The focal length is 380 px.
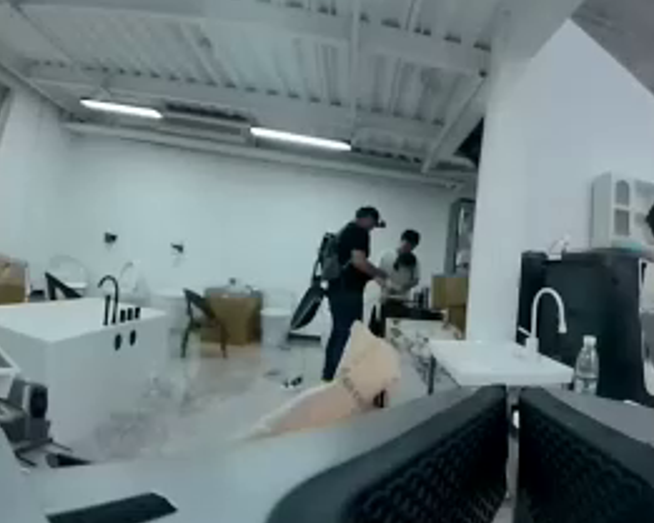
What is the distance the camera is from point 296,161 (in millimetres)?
5144

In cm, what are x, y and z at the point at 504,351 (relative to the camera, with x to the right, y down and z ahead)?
(78.4, 44.9, 163.8)

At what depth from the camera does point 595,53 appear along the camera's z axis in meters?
2.651

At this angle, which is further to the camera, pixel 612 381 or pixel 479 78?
pixel 479 78

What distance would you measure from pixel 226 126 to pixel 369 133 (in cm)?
193.0

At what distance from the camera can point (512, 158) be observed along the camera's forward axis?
197.7cm

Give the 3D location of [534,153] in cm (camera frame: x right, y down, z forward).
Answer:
(161.6, -86.7, 264.8)

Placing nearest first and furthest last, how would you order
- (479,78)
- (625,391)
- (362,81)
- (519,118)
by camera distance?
(625,391), (519,118), (479,78), (362,81)

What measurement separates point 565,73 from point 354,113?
2.186m

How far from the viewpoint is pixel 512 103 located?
6.482 ft

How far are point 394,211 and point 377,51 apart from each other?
9.141ft

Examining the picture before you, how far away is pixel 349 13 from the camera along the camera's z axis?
2.385 m

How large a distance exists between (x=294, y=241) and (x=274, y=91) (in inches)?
77.65

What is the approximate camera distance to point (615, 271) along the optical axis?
1.452 m

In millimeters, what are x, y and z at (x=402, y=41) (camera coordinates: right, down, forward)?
(415, -1537, 2406)

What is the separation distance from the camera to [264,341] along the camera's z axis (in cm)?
515.4

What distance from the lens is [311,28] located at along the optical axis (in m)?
2.501

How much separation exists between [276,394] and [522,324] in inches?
83.89

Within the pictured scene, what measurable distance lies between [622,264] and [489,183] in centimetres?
91.4

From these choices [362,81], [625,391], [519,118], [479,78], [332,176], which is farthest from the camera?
[332,176]

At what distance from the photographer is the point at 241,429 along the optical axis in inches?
103.58

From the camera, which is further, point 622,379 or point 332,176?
point 332,176

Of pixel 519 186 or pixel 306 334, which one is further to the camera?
pixel 306 334
